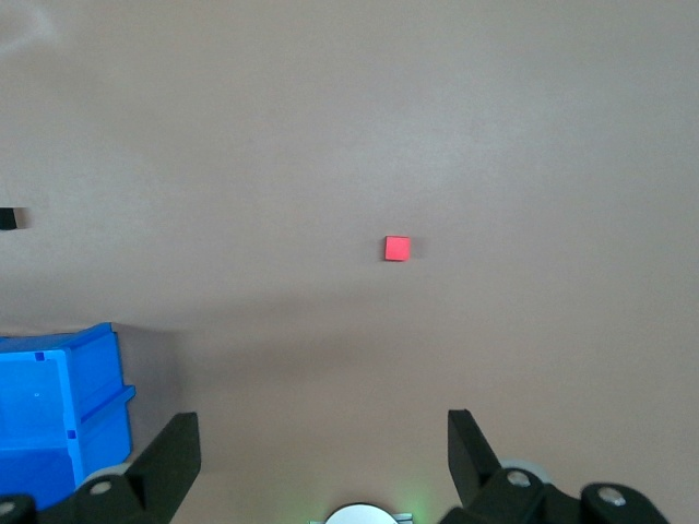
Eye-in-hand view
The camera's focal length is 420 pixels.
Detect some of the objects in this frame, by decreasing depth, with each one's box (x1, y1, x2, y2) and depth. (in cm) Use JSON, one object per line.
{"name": "red cube", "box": [384, 236, 411, 262], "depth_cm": 67.1}
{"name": "blue plastic bin", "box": [0, 323, 135, 509], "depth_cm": 58.5}

